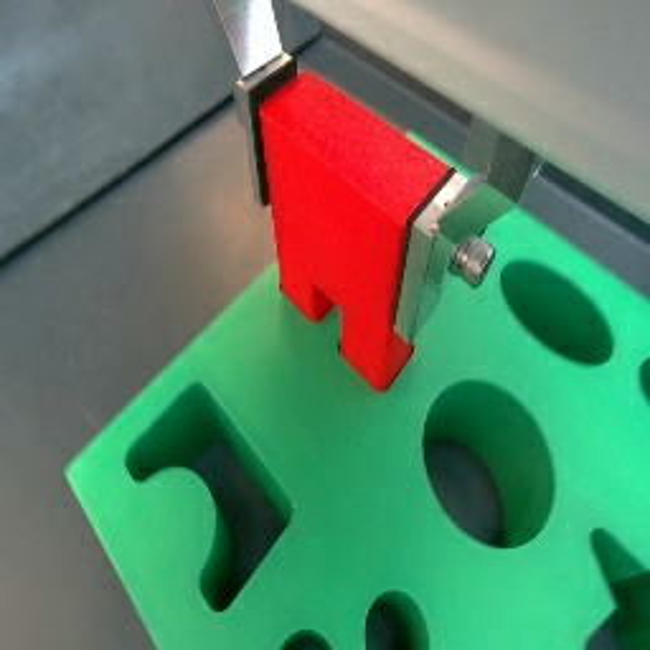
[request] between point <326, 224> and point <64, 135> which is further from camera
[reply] Probably point <64, 135>.
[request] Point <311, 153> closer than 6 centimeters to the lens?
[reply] no
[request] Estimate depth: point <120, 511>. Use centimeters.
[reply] Somewhere near 14.6 centimeters.
